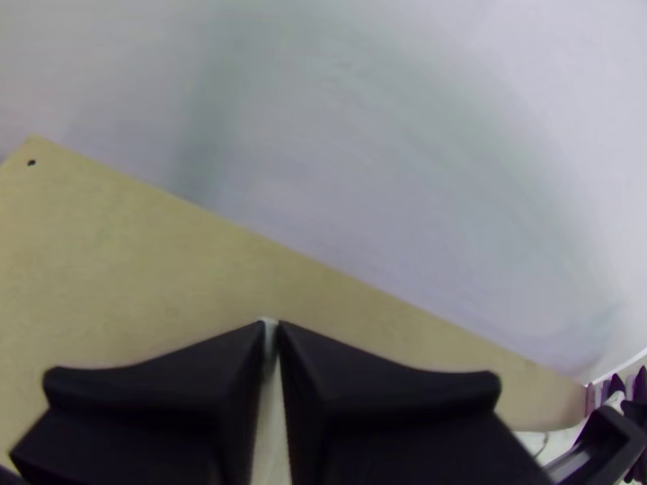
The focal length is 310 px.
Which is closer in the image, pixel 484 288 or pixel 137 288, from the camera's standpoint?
pixel 137 288

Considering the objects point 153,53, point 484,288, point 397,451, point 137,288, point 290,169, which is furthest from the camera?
point 484,288

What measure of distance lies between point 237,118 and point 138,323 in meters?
0.18

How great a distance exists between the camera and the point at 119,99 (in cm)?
20.8

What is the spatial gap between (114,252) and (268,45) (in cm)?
17.5

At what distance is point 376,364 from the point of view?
0.210 feet

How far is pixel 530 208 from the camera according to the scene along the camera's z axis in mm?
275

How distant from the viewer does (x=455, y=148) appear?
241mm

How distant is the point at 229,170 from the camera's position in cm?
27.3

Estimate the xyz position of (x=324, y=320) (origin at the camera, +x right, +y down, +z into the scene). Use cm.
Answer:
(0.2, 5.3, 20.6)

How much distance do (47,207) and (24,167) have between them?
0.160ft

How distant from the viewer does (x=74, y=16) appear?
137 mm

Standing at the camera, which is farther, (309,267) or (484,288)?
(484,288)

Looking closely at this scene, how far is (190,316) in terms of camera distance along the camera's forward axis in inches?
6.26

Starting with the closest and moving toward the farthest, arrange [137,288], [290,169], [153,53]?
1. [137,288]
2. [153,53]
3. [290,169]

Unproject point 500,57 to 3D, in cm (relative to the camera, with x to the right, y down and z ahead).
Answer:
(14.1, -13.7, 17.5)

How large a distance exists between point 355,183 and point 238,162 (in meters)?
0.11

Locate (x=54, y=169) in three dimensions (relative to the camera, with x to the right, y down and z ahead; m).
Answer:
(-0.187, -0.055, 0.154)

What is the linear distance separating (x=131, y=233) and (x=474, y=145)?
27.1 cm

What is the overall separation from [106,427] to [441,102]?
0.26 metres

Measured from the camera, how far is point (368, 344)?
0.701 feet

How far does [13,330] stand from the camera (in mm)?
94

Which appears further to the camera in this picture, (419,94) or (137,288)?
(419,94)
